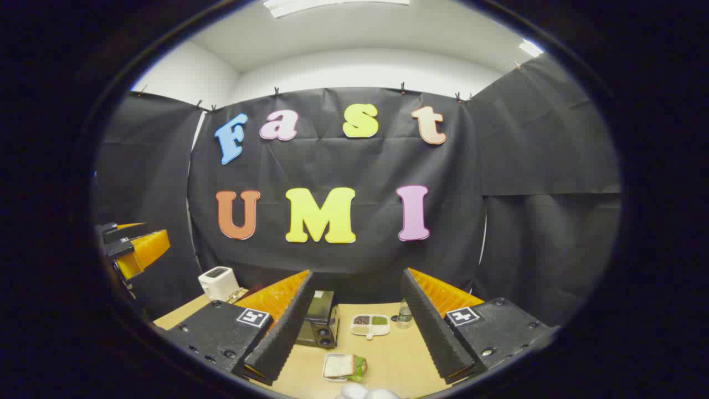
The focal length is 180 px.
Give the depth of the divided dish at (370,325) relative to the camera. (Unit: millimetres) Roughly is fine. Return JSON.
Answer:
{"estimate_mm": 591}
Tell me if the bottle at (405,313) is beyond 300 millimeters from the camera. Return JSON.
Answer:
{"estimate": true}
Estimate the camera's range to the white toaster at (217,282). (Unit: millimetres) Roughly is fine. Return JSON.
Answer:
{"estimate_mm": 582}
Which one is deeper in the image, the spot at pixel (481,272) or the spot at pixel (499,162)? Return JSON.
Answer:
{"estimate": "spot at pixel (481,272)"}
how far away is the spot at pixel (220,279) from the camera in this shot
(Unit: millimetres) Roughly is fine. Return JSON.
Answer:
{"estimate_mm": 611}
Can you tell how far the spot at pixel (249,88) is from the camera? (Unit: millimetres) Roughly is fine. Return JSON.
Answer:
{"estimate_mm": 917}
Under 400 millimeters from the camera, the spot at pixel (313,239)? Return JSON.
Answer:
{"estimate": false}
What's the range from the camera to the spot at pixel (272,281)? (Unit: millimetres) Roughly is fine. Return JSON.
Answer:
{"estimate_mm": 808}
